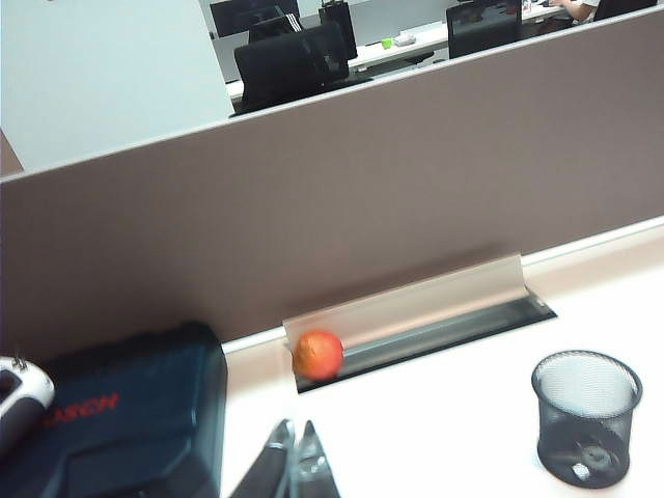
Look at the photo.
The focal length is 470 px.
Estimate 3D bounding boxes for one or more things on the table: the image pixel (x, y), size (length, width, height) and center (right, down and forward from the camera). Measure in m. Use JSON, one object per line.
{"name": "black mesh pen holder", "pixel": [588, 399], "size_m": [0.084, 0.084, 0.099], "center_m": [0.239, 0.161, 0.444]}

